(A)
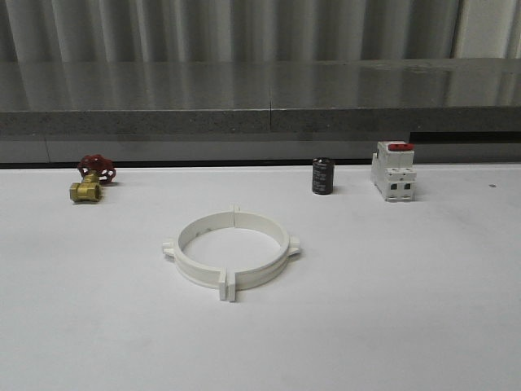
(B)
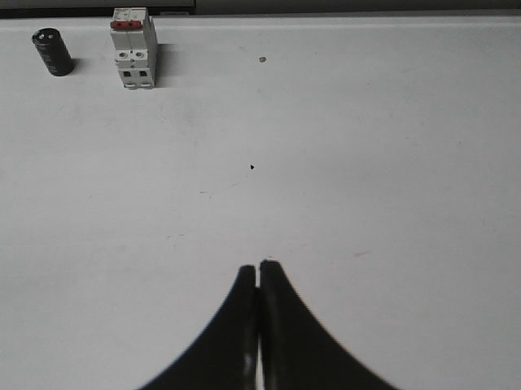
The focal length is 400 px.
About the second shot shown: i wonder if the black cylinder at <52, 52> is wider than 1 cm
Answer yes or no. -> Yes.
